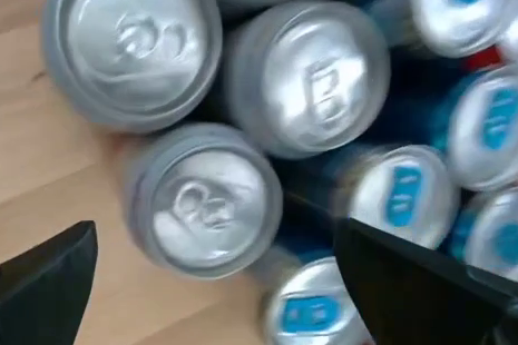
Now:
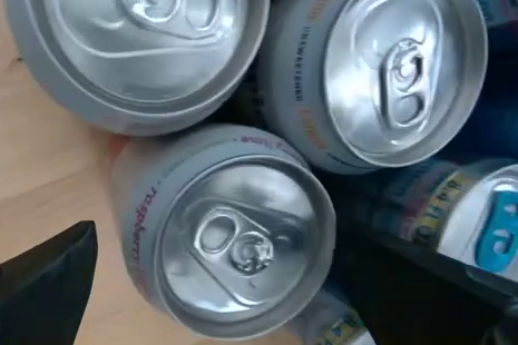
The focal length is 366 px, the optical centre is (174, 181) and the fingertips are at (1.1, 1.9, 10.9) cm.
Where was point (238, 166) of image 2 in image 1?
[203, 152]
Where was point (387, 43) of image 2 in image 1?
[310, 62]
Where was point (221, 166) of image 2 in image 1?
[190, 152]
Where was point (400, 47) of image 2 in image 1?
[321, 63]
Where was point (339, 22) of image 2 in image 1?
[272, 49]
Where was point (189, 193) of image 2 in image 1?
[169, 173]
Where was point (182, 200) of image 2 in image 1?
[164, 178]
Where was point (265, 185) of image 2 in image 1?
[224, 165]
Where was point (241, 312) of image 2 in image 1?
[214, 259]
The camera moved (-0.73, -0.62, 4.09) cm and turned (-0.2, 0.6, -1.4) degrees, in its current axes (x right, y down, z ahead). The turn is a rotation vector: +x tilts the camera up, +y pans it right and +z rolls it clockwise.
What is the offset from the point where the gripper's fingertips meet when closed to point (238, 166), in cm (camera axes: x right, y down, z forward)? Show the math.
In image 1: (203, 152)
Lens distortion: small
Without the rotation = (203, 152) rotated by (0.2, -0.6, 1.4) degrees = (200, 151)
Parallax in x = 200 - 238 = -38 px
Pixels from centre = 200 - 174 = 26 px
Depth = (focal length * move right - pixels from centre * move ahead) / parallax = (366 * (-0.73) - 26 * 4.09) / (-38) = (-267.18 - 106.34) / (-38) = -373.52 / (-38) = 9.8 cm
Right of the camera = (x - centre x) * depth / focal length = (238 - 174) * 9.8 / 366 = 1.7 cm
Down from the camera = (y - centre y) * depth / focal length = (166 - 181) * 9.8 / 366 = -0.4 cm
Offset = (right, down, depth) - fingertips = (1.7, -0.4, 9.8) - (1.1, 1.9, 10.9) = (0.6, -2.3, -1.1) cm
Between the fingers? no
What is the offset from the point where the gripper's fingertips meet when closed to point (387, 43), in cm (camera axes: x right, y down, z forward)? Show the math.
In image 1: (310, 62)
Lens distortion: small
Without the rotation = (310, 62) rotated by (0.2, -0.6, 1.4) degrees = (309, 64)
Parallax in x = 309 - 387 = -78 px
Pixels from centre = 309 - 174 = 135 px
Depth = (focal length * move right - pixels from centre * move ahead) / parallax = (366 * (-0.73) - 135 * 4.09) / (-78) = (-267.18 - 552.15) / (-78) = -819.33 / (-78) = 10.5 cm
Right of the camera = (x - centre x) * depth / focal length = (387 - 174) * 10.5 / 366 = 6.1 cm
Down from the camera = (y - centre y) * depth / focal length = (43 - 181) * 10.5 / 366 = -4.0 cm
Offset = (right, down, depth) - fingertips = (6.1, -4.0, 10.5) - (1.1, 1.9, 10.9) = (5.0, -5.9, -0.4) cm
Between the fingers? no
